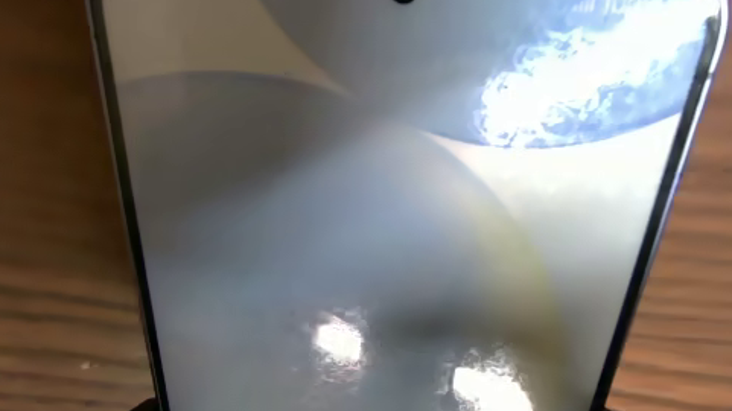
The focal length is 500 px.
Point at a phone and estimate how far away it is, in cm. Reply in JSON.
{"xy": [401, 139], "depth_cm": 6.6}
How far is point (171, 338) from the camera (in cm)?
7.8
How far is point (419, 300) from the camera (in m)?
0.075
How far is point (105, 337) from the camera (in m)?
0.104
